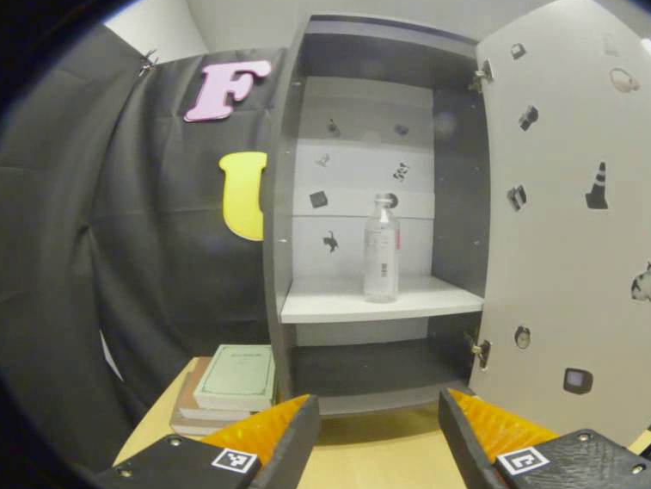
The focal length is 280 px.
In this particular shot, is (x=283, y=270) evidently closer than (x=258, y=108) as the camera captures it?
Yes

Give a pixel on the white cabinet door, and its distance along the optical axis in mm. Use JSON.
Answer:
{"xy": [604, 231], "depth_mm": 190}

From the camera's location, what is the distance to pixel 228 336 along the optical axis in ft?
2.826

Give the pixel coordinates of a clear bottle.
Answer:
(381,248)

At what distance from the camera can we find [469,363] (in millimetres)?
465

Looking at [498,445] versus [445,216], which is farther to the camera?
[445,216]

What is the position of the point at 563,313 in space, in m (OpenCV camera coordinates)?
(0.301, 0.099, 0.244)

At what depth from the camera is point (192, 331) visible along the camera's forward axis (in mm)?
846

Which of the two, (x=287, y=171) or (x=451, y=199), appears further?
(x=451, y=199)

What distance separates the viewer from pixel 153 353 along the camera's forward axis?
0.820m

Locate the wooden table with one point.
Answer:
(389, 480)

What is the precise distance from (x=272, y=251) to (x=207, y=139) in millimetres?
763

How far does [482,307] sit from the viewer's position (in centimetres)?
43.4

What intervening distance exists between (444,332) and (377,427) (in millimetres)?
312

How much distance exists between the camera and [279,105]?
369mm

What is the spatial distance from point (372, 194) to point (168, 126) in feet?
2.778

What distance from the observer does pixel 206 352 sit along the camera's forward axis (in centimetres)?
85.6

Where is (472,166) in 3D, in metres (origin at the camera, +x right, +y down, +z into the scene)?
(0.301, -0.194, 0.499)

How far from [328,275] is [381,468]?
0.544 meters

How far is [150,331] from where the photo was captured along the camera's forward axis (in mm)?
819
